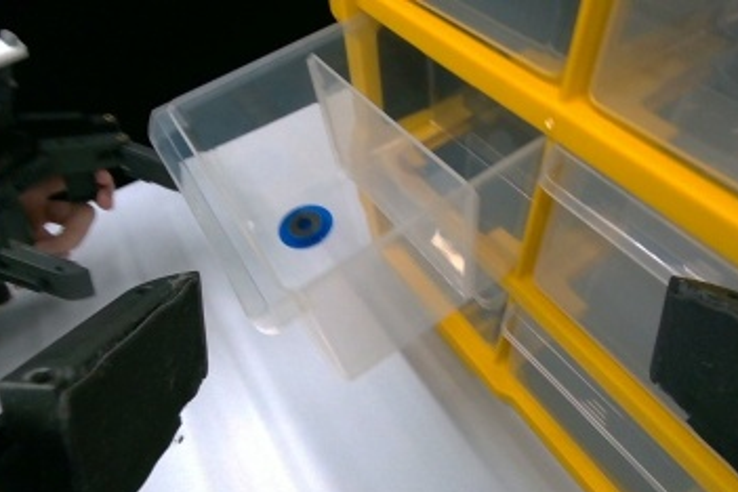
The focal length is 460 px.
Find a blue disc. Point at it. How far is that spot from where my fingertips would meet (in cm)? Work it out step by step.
Where the fingertips would meet: at (418, 279), depth ≈ 11.2 cm
Blue disc: at (305, 226), depth ≈ 23.9 cm
Forward = object depth - fingertip depth = 23.9 - 11.2 = 12.7 cm
Right of the fingertips ≈ -4.8 cm
Down from the fingertips ≈ -2.0 cm
Total distance = √(forward² + right² + down²) = √(12.7² + (-4.8)² + (-2.0)²) = 13.7 cm
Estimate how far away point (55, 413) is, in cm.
5.3
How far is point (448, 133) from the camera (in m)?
0.27
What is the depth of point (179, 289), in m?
0.08
